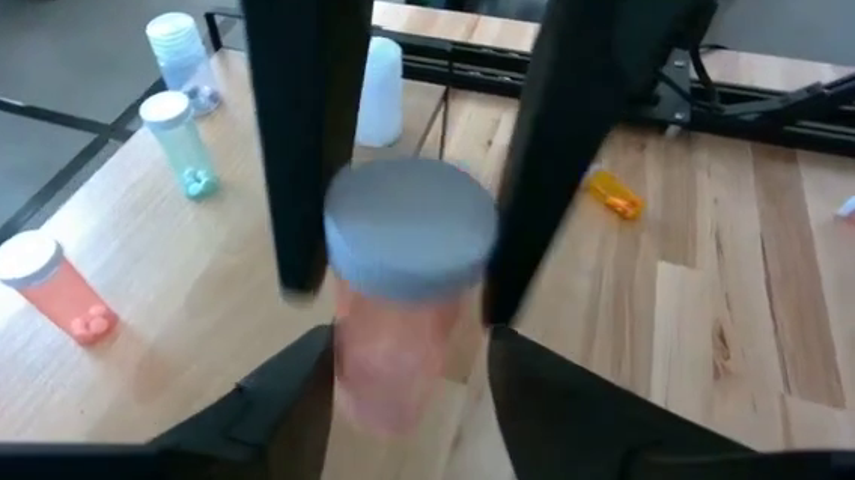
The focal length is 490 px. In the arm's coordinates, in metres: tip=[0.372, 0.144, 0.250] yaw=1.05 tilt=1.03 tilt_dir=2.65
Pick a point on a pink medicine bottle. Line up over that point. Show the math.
Pink medicine bottle: at (30, 267)
Spot straight below the gripper: (421, 350)
Offset right in the picture ≈ -0.157 m
Offset up in the picture ≈ 0.073 m
Picture right, in the arm's axes = (cos(yaw), sin(yaw)) = (cos(1.05), sin(1.05)) = (0.498, 0.867)
Picture up, in the arm's axes = (-sin(yaw), cos(yaw)) = (-0.867, 0.498)
Move = offset right × picture right + offset up × picture up = -0.157 × (0.498, 0.867) + 0.073 × (-0.867, 0.498) = (-0.141, -0.100) m
Goal = tip + move = (0.372, 0.144) + (-0.141, -0.100) = (0.231, 0.044) m
Distance to move = √((-0.141)² + (-0.100)²) = 0.173 m
Lined up already (within 0.02 m)? 0.173 ≥ 0.02, so no
